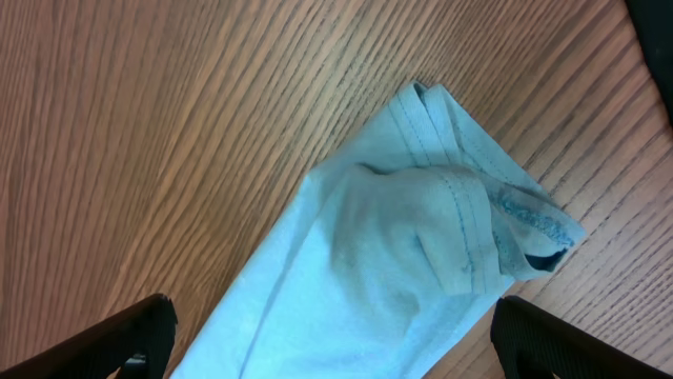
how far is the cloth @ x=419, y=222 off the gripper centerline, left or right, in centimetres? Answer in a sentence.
It's 4.0 centimeters right.

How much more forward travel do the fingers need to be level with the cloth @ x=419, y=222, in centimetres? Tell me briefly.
6.7 centimeters or so.

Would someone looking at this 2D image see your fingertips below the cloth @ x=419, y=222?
Yes.

